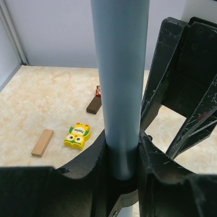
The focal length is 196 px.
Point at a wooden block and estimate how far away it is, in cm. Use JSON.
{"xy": [42, 143], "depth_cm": 48.1}
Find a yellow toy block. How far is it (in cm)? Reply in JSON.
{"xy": [77, 135], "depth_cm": 49.1}
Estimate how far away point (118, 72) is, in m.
0.070
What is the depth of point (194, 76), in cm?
18.6
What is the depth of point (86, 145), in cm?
49.3
